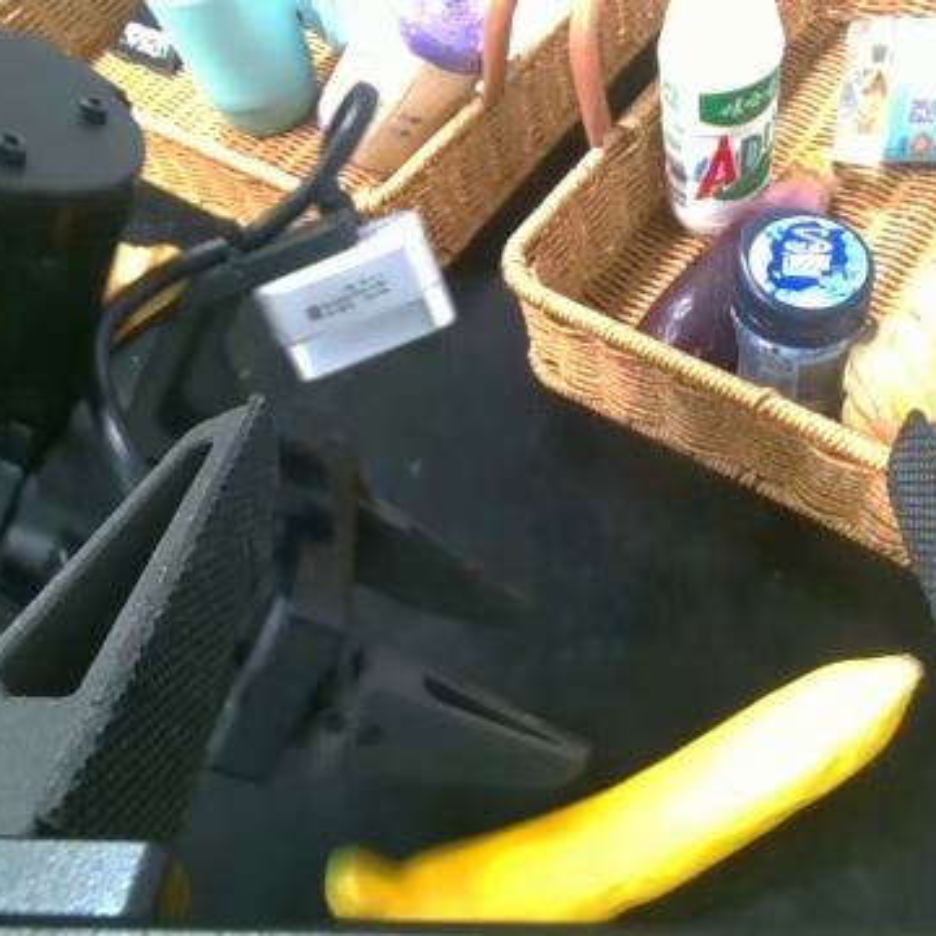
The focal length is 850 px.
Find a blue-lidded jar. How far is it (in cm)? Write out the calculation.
Position in the image: (804, 258)
Endpoints: (734, 295), (863, 324)
Apparent size = √((863 - 734)² + (324 - 295)²) = 132 px
Real size ≈ 4.7 cm
Depth = focal length · real size / apparent size = 850 · 4.7 / 132 = 30.3 cm
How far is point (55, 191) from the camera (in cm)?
15.7
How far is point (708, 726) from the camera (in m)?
0.32
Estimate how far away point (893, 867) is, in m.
0.28
